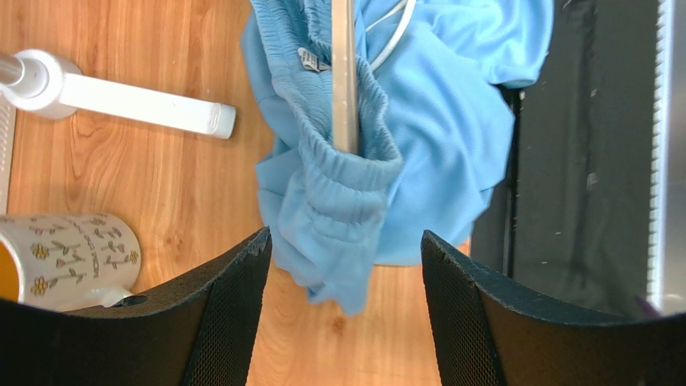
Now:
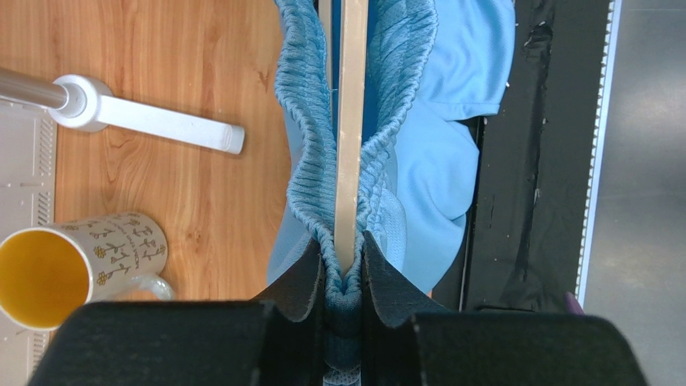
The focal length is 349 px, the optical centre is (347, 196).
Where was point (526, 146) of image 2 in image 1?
[573, 124]
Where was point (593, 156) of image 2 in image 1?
[656, 134]
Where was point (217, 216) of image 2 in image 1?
[202, 217]
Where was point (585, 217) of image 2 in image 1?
[652, 208]
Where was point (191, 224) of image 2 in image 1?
[171, 226]
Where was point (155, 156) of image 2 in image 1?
[130, 146]
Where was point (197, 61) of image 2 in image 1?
[182, 35]
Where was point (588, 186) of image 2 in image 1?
[653, 170]
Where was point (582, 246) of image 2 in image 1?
[651, 245]
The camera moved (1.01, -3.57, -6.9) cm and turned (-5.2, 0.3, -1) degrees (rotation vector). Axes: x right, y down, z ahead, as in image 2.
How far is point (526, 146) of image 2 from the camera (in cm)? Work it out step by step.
Match in image 1: (573, 124)
Lens distortion: small
Without the rotation = (573, 124) rotated by (5.2, -0.3, 1) degrees = (577, 95)
Disparity in x = 577 − 526 = 51 px
Pixels from centre = 577 − 347 = 230 px
Depth = (focal length × move right − pixels from centre × move ahead) / disparity = (349 × 1.01 − 230 × (-6.9)) / 51 = (352.49 − (-1587)) / 51 = 1939.49 / 51 = 38.0 cm
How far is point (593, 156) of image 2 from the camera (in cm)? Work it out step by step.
Match in image 1: (656, 134)
Lens distortion: small
Without the rotation = (656, 134) rotated by (5.2, -0.3, 1) degrees = (660, 107)
Disparity in x = 660 − 593 = 67 px
Pixels from centre = 660 − 347 = 313 px
Depth = (focal length × move right − pixels from centre × move ahead) / disparity = (349 × 1.01 − 313 × (-6.9)) / 67 = (352.49 − (-2159.7)) / 67 = 2512.19 / 67 = 37.5 cm
